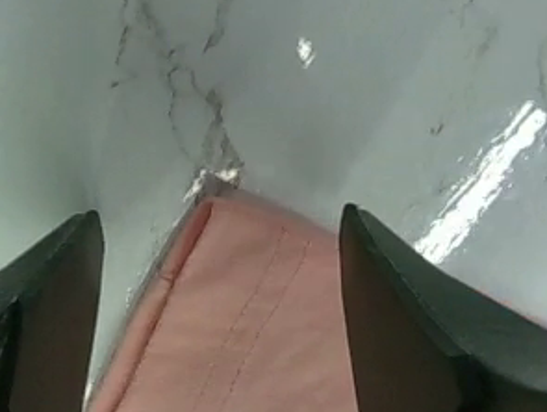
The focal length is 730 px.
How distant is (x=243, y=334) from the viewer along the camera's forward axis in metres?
0.178

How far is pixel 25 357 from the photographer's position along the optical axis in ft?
0.296

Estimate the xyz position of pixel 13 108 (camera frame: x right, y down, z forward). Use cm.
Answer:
(-5.1, -1.9, 13.7)

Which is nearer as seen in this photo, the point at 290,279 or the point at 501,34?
the point at 501,34

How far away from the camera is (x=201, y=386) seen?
18.4cm

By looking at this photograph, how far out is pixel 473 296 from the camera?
100 millimetres

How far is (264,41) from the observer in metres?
0.140

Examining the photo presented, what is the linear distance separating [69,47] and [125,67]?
0.44 inches

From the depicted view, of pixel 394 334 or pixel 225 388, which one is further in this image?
pixel 225 388

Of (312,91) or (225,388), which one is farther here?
(225,388)

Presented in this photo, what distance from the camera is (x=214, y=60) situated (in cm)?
14.0

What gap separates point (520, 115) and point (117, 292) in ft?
0.317

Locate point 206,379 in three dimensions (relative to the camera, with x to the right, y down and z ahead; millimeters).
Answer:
(-17, 43, 184)

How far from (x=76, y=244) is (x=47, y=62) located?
38 mm

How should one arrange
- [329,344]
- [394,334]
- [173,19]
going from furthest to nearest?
[329,344], [173,19], [394,334]

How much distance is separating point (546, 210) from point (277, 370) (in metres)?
0.075

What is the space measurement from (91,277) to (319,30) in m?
0.064

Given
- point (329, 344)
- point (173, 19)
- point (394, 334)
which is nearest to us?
point (394, 334)

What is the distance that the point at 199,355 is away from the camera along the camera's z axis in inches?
7.03

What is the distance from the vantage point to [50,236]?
0.124 meters

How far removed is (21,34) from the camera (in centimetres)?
13.0

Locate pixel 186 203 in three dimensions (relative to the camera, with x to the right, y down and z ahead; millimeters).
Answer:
(-19, -1, 156)

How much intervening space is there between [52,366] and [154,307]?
64 millimetres
